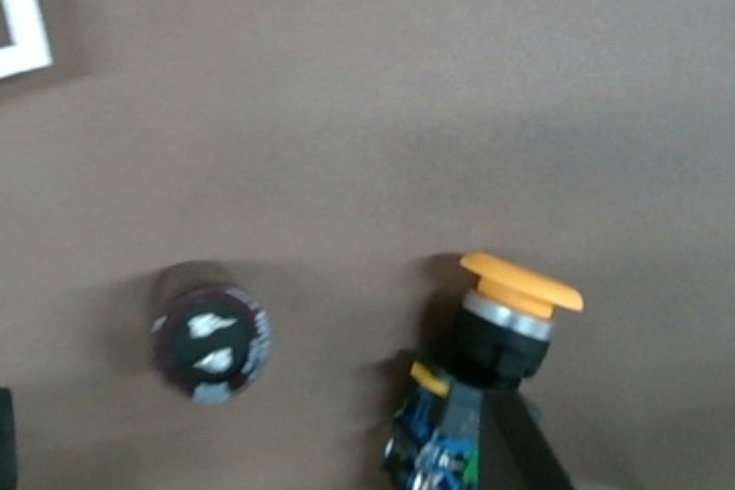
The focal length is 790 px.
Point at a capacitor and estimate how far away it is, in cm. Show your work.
Pixel: (213, 341)
Endpoints: (161, 374), (244, 291)
Apparent span = sqrt((244 - 161)^2 + (374 - 291)^2) = 117 px
True span ≈ 2.9 cm
Distance from the camera = focal length * true span / apparent span = 790 * 2.9 / 117 = 19.6 cm
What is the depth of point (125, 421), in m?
0.237
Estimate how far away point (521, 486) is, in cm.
12.0
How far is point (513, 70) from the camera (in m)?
0.266
